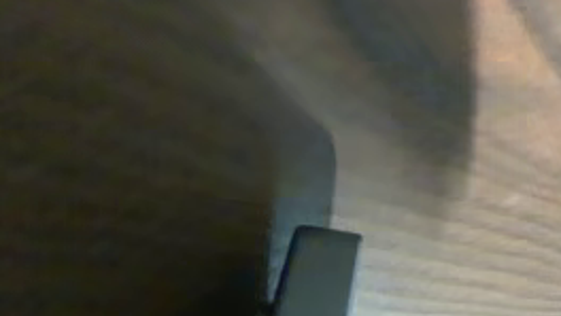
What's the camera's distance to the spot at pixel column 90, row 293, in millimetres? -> 76 millimetres.
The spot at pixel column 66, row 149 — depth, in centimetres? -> The depth is 6.6 centimetres.
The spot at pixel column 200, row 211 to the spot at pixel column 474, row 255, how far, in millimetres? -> Approximately 67 millimetres.
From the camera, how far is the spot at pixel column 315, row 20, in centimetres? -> Depth: 7.6 centimetres.
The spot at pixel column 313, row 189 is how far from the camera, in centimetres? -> Looks like 9.0 centimetres.
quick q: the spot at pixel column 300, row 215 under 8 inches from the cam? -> Yes
